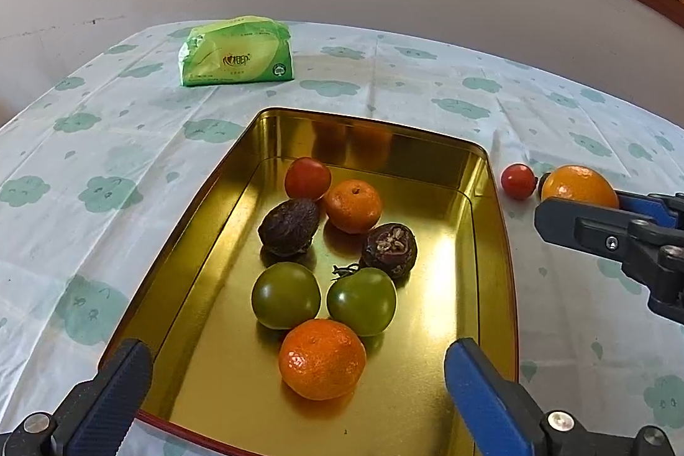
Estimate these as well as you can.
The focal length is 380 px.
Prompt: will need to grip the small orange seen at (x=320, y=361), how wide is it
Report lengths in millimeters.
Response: 40 millimeters

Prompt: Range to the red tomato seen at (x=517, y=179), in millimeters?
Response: 279 millimeters

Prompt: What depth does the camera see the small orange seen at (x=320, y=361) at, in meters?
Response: 0.163 meters

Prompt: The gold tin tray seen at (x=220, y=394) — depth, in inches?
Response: 7.1 inches

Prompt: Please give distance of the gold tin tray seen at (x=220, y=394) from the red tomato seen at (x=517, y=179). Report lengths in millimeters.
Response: 275 millimeters

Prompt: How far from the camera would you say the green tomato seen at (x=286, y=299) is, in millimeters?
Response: 190 millimeters

